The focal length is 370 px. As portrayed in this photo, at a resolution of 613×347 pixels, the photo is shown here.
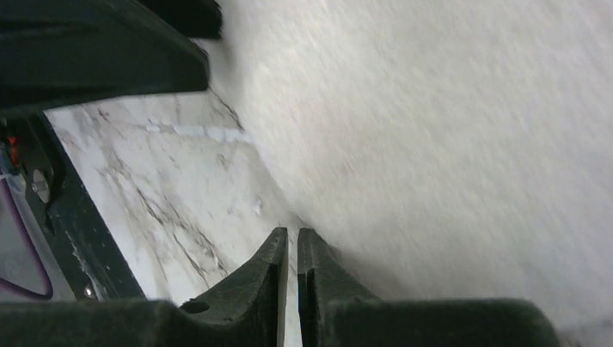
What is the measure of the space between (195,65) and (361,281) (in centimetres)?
9.7

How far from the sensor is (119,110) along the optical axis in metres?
0.23

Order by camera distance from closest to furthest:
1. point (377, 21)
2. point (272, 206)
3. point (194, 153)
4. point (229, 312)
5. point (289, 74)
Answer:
point (229, 312)
point (377, 21)
point (289, 74)
point (272, 206)
point (194, 153)

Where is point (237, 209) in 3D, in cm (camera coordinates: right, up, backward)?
(-3.3, -1.7, -17.9)

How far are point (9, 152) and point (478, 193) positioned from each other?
15.47 inches

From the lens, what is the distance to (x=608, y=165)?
91 millimetres

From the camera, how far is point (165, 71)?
12.3 centimetres

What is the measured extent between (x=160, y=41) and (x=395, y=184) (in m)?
0.09

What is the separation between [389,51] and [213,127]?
3.71 inches

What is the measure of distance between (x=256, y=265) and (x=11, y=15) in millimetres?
99

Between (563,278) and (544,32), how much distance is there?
2.62 inches

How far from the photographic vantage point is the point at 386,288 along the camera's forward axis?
0.442ft

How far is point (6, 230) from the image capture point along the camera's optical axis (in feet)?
1.52

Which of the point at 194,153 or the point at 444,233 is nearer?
the point at 444,233

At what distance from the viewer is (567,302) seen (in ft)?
0.33

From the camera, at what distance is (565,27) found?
9.0 cm

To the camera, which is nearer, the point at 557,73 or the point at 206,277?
the point at 557,73

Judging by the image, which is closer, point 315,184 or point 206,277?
point 315,184

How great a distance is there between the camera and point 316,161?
143mm

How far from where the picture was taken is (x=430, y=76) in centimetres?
11.1

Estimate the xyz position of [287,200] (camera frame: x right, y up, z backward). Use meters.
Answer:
(-0.008, -0.012, -0.157)

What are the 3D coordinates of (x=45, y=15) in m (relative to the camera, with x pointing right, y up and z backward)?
(-0.074, 0.045, -0.108)

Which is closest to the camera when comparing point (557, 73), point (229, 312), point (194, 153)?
point (229, 312)
